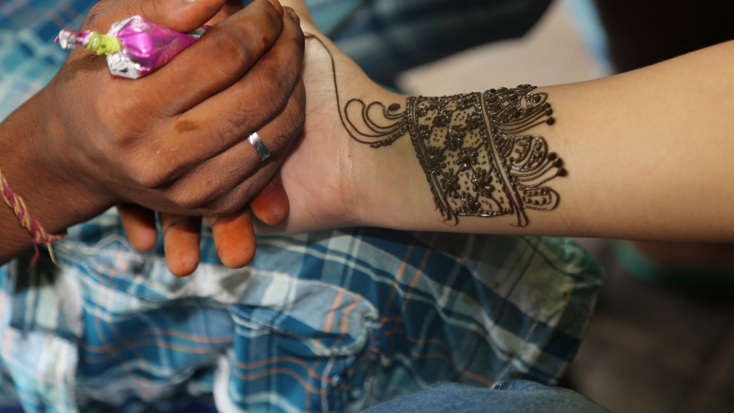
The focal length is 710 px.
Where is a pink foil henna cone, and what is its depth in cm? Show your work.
Pixel: (132, 45)
Edges: (55, 40), (192, 44)
Size in pixels = √((192 - 55)² + (44 - 40)²) = 137 px
Real size ≈ 5.8 cm
Distance from the camera = focal length × real size / size in pixels = 710 × 5.8 / 137 = 30.1 cm
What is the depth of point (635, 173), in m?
0.316
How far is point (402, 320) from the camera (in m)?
0.384
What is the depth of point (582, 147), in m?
0.329
